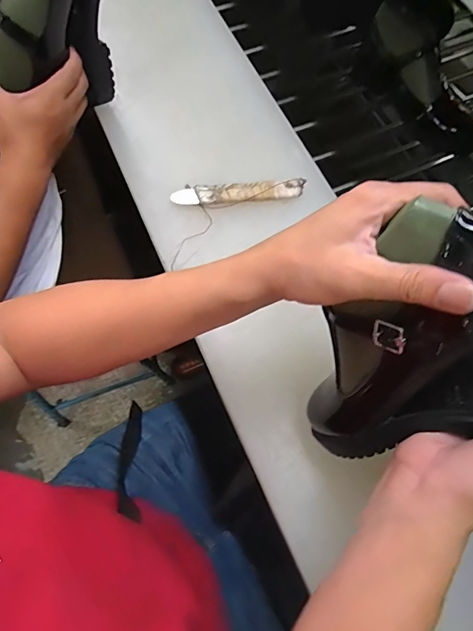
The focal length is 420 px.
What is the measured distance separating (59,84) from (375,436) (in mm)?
506

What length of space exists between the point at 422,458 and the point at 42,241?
0.56 metres

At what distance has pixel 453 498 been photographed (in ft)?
0.83

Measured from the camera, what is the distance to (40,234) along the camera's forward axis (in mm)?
600

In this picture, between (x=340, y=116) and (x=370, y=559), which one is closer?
(x=370, y=559)

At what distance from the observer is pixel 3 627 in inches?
8.80

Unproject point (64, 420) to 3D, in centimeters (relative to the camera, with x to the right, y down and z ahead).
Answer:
(-47.6, 29.2, 115.3)

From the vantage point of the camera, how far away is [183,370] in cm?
118.2

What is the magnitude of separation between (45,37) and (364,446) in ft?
1.74

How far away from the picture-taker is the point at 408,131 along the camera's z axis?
0.67 m

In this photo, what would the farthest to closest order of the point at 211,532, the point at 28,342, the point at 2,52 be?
1. the point at 211,532
2. the point at 2,52
3. the point at 28,342

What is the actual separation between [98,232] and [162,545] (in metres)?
0.64

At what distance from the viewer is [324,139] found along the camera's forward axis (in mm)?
702

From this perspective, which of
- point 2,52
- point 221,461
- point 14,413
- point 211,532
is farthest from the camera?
point 14,413

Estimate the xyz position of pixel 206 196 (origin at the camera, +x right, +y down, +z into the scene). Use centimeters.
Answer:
(-3.8, -14.9, 52.4)

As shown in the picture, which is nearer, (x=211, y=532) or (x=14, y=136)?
(x=14, y=136)

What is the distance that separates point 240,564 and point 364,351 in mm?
364

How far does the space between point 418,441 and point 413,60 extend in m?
0.57

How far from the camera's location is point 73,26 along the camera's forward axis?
47.2 cm

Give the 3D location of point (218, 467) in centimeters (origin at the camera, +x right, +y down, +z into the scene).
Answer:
(-3.0, 24.9, 68.2)

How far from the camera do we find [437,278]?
0.770 feet

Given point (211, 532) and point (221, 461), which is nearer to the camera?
point (211, 532)

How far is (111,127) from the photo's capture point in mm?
585
